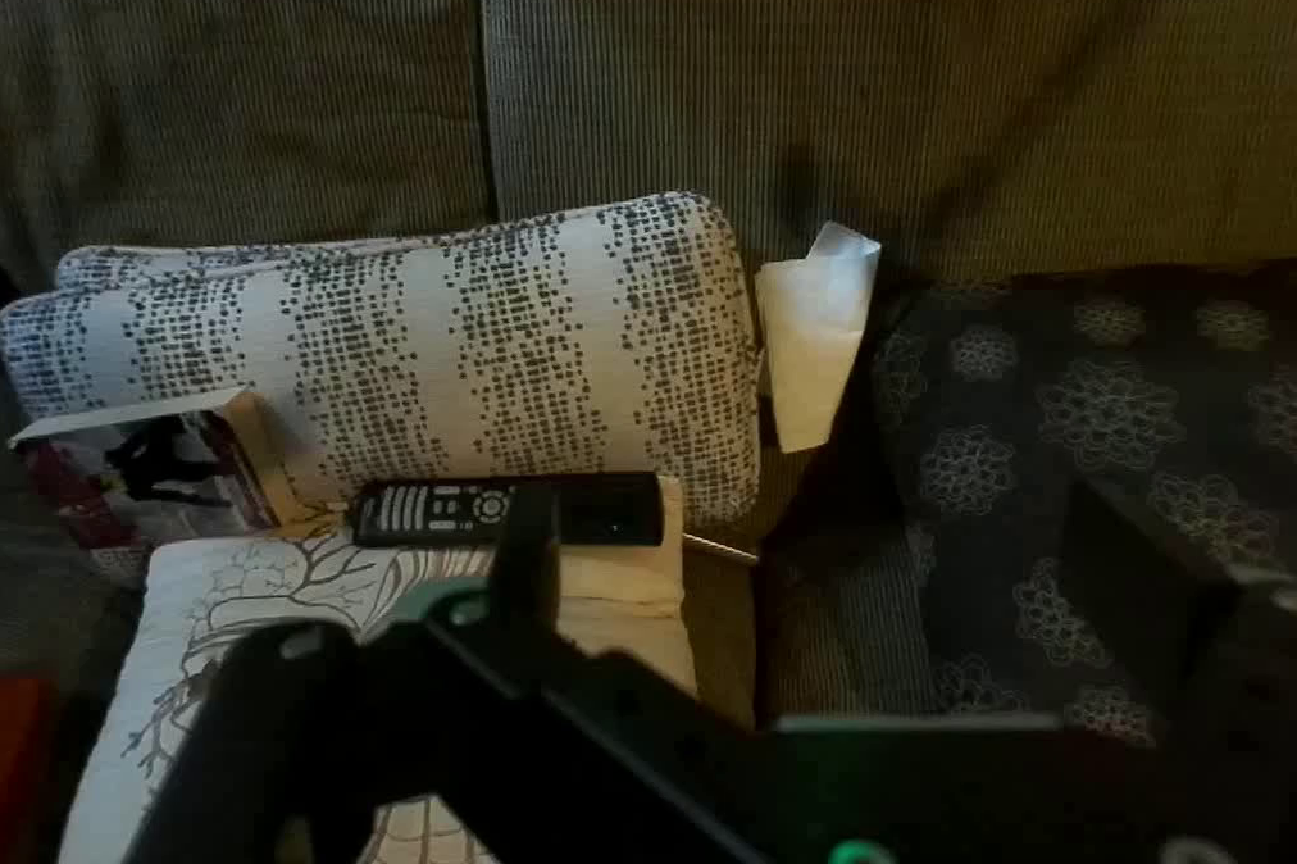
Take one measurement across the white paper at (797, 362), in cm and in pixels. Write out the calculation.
Physical span: about 19.6 cm
Endpoints: (780, 447), (826, 223)
Span in the image = sqrt((826 - 780)^2 + (447 - 223)^2) = 229 px
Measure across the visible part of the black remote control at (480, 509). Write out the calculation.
Physical span: about 23.5 cm
Endpoints: (349, 509), (663, 509)
Span in the image = 663 - 349 = 314 px
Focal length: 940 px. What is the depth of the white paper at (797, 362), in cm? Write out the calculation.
Distance from the camera = focal length * physical span / span in the image = 940 * 19.6 / 229 = 80.5 cm
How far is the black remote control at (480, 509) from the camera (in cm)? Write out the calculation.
Distance from the camera = focal length * physical span / span in the image = 940 * 23.5 / 314 = 70.4 cm
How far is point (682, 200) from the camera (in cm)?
68.8
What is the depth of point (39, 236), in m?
0.816
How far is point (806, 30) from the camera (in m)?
0.748
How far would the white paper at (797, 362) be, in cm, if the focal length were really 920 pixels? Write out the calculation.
Distance from the camera = focal length * physical span / span in the image = 920 * 19.6 / 229 = 78.7 cm
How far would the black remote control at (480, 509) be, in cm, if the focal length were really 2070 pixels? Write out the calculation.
Distance from the camera = focal length * physical span / span in the image = 2070 * 23.5 / 314 = 154.9 cm
